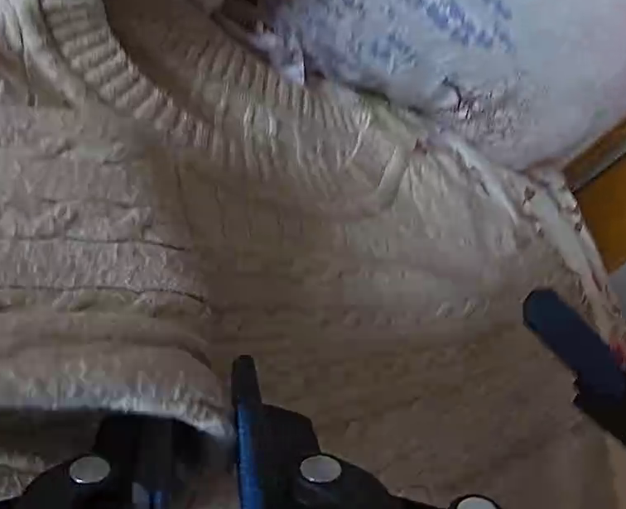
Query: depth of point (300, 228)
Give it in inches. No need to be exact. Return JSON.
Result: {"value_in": 8}
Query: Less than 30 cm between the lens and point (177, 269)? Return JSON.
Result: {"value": true}
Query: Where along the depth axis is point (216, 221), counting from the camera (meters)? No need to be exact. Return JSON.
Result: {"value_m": 0.18}
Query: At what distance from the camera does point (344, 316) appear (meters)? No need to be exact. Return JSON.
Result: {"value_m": 0.20}
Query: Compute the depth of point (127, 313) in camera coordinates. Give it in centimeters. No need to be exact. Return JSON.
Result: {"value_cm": 10}
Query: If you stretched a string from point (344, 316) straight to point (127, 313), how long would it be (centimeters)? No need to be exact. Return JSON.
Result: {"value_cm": 11}
